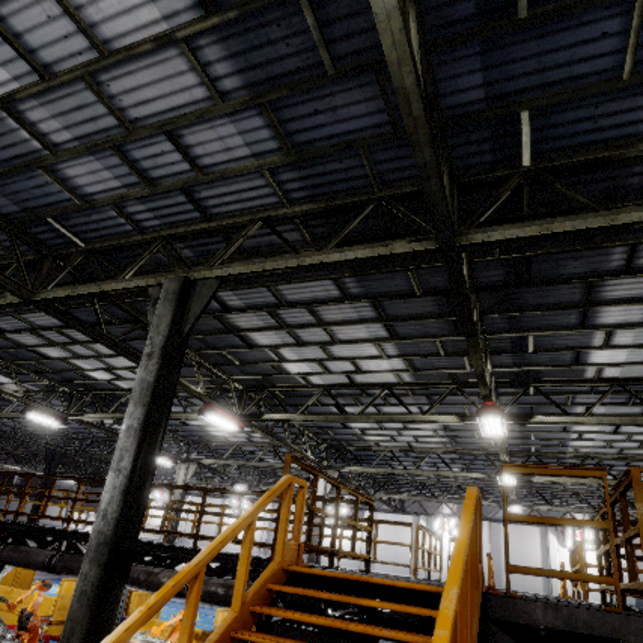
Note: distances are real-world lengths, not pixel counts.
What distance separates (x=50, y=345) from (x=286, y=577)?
469 inches

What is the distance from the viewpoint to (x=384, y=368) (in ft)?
42.2

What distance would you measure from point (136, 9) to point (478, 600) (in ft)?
22.1

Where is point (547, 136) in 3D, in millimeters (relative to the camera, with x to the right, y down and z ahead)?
(2661, -2168, 5872)

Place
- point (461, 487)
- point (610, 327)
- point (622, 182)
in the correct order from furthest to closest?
point (461, 487)
point (610, 327)
point (622, 182)

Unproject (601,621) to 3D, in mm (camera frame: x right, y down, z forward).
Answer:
(2568, 2762, 4330)

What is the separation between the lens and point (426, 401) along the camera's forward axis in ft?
48.7

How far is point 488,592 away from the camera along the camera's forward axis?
4917 millimetres

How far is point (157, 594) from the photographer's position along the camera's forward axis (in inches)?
142

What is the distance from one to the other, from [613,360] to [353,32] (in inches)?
368

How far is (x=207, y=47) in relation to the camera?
211 inches

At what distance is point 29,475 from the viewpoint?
43.5 feet

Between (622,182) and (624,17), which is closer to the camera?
(624,17)

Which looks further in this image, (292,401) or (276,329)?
(292,401)

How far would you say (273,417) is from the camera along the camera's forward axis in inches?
576

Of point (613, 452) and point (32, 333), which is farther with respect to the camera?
point (613, 452)

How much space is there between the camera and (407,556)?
105 ft

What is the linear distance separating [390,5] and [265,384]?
40.7 feet

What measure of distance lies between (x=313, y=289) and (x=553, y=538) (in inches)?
1113

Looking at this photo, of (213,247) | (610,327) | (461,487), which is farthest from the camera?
(461,487)

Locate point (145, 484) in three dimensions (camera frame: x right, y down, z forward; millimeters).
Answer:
(-2330, 2159, 6205)

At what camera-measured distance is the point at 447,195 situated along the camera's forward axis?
598cm

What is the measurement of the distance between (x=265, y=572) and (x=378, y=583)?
1.21 meters
